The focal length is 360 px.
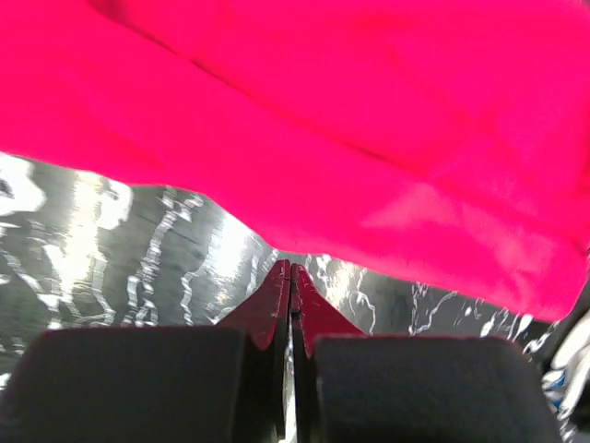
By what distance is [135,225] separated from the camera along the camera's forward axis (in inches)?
8.90

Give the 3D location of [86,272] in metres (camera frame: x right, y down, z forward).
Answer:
(-0.135, 0.031, 0.228)

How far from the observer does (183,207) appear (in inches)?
9.07

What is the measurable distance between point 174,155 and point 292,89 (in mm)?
82

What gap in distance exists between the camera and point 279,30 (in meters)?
0.206

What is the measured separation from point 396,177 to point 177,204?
14.6cm

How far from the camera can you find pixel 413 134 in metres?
0.247

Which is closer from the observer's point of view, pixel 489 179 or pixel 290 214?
pixel 290 214

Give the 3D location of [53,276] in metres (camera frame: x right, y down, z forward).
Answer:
(-0.153, 0.032, 0.223)

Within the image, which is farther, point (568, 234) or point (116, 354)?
point (568, 234)

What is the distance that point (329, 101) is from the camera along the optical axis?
227mm

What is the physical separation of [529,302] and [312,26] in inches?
11.87

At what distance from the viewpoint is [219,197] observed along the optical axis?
0.750 ft

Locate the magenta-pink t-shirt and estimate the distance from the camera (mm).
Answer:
[369,120], 237 mm

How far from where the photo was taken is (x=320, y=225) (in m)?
0.239

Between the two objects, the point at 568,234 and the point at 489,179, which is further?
the point at 568,234

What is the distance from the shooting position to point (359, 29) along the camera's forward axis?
0.707 feet

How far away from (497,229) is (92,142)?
298 mm
